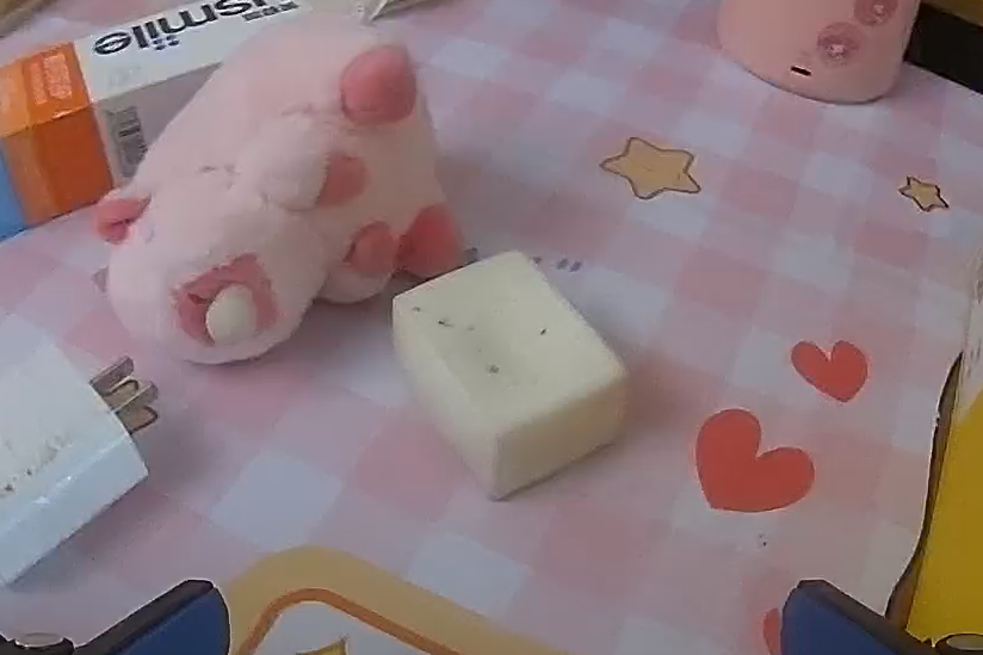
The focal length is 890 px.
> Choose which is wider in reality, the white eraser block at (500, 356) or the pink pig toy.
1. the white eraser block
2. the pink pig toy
2
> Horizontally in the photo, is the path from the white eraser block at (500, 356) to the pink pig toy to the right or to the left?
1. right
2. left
2
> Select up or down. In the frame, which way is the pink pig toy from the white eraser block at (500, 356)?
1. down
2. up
2
